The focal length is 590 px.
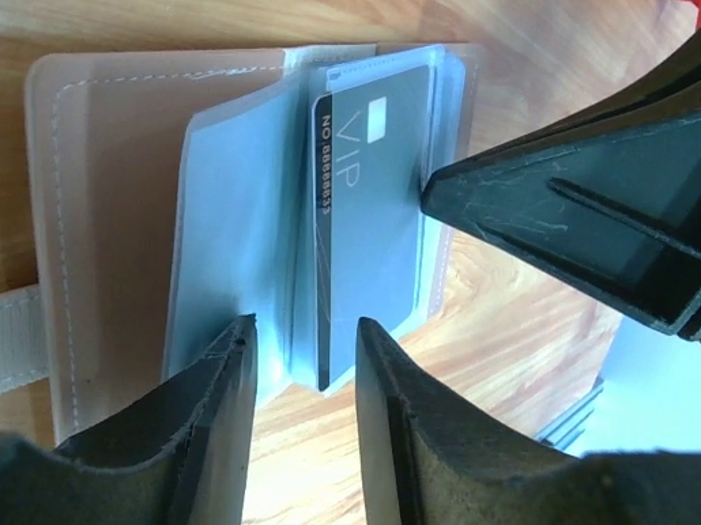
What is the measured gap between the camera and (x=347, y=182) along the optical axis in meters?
0.152

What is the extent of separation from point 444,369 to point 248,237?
0.623 feet

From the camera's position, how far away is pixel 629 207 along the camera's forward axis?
0.171 metres

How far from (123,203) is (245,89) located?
3.8 cm

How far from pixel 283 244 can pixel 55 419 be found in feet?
0.222

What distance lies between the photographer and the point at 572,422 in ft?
2.245

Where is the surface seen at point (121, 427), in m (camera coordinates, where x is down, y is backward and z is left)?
(0.022, -0.077, 0.031)

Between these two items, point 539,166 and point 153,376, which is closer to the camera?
point 153,376

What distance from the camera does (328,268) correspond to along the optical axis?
0.513ft

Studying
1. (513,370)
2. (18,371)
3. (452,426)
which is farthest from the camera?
(513,370)

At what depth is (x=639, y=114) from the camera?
16.3 centimetres

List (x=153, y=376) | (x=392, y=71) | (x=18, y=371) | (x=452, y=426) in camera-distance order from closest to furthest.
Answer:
(x=452, y=426), (x=18, y=371), (x=153, y=376), (x=392, y=71)

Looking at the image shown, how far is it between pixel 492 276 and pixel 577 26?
12.3cm

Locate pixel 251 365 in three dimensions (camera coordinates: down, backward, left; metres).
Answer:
(0.022, -0.126, 0.022)

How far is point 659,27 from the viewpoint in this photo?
0.369 m

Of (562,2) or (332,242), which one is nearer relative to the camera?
(332,242)

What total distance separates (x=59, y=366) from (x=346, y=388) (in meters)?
0.130

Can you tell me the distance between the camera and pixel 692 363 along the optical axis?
2.254 feet

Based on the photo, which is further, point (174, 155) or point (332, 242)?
point (332, 242)

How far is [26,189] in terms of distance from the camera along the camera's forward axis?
0.335ft

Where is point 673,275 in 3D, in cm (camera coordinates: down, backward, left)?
(0.4, -17.5, -9.2)

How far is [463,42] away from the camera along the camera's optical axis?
0.199 meters
